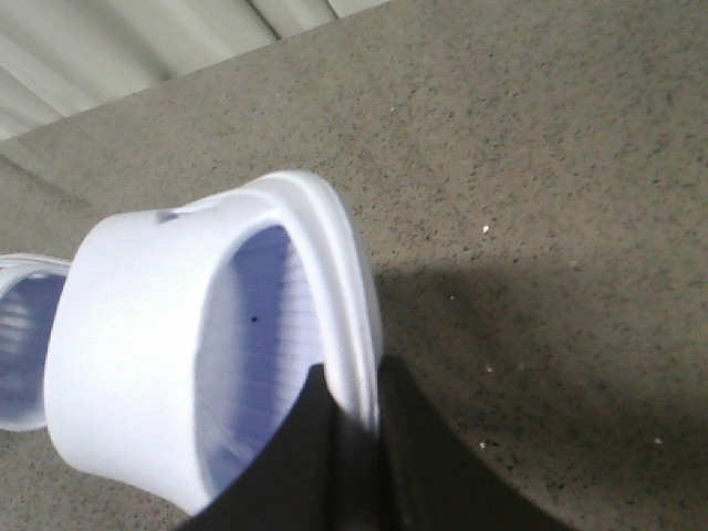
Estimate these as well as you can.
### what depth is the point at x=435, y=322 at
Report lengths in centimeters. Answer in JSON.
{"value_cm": 30.8}

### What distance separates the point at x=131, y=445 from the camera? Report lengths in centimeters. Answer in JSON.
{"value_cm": 13.2}

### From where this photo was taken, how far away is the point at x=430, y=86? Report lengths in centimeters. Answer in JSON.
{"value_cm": 40.9}

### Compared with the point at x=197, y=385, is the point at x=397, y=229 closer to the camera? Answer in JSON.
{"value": false}

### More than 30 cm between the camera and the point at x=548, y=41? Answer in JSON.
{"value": true}

